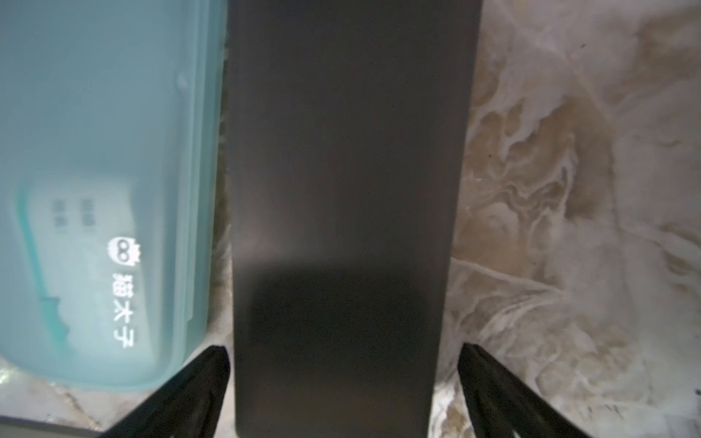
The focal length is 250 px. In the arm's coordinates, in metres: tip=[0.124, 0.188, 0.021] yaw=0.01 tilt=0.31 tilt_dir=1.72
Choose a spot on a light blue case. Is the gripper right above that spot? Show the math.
Light blue case: pixel (110, 70)
Where the gripper would land: (347, 358)
Gap right in the image ≈ -0.073 m
Gap up in the image ≈ 0.095 m
Image right, in the arm's axes = (cos(yaw), sin(yaw)) = (cos(0.01), sin(0.01)) = (1.000, 0.010)
Image up, in the arm's axes = (-sin(yaw), cos(yaw)) = (-0.010, 1.000)
Move = gap right × image right + gap up × image up = -0.073 × (1.000, 0.010) + 0.095 × (-0.010, 1.000) = (-0.074, 0.094) m
Target = tip + move = (0.124, 0.188) + (-0.074, 0.094) = (0.050, 0.282) m
Distance to move = √((-0.074)² + 0.094²) = 0.120 m
Lined up (within 0.02 m)? 0.120 ≥ 0.02, so no
